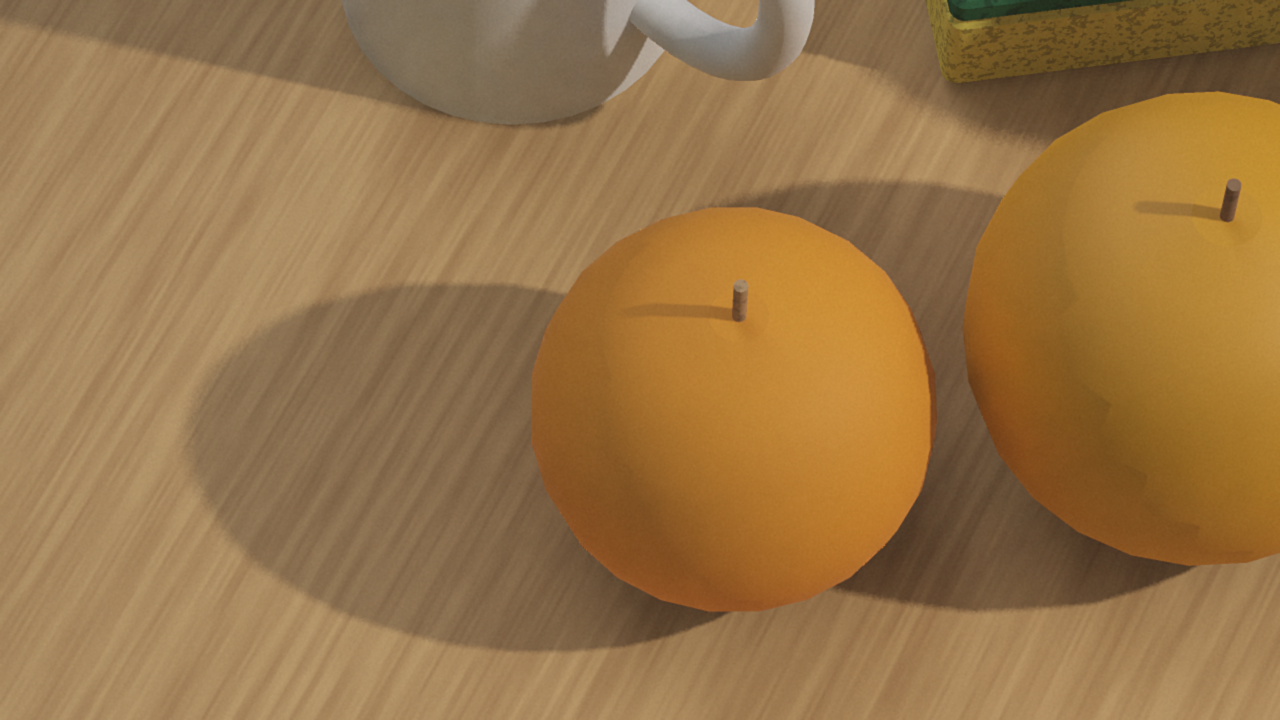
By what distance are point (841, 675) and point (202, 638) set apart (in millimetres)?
114

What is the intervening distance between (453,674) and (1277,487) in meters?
0.151

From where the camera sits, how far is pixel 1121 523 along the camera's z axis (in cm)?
84.6

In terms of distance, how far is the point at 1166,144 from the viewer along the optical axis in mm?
840

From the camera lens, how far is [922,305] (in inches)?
35.83

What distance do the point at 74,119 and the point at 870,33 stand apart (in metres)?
0.153

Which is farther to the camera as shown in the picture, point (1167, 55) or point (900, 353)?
point (1167, 55)

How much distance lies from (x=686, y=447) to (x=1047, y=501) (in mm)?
71

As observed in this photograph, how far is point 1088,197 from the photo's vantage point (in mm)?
838

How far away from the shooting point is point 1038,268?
0.838m

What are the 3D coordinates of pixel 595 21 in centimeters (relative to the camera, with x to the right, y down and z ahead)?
(-0.8, -6.3, 90.5)

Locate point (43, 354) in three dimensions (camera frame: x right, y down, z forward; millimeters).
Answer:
(-110, -1, 903)

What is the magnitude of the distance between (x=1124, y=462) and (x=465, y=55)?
6.17 inches

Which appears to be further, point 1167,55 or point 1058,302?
point 1167,55

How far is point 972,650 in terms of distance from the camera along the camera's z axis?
875mm

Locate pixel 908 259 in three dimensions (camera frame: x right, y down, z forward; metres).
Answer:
(0.050, -0.019, 0.915)

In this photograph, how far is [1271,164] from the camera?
32.97 inches

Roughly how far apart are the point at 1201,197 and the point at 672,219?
93 millimetres

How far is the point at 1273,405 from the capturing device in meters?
0.826

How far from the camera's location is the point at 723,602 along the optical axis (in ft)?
2.785

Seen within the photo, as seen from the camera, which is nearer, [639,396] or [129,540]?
[639,396]
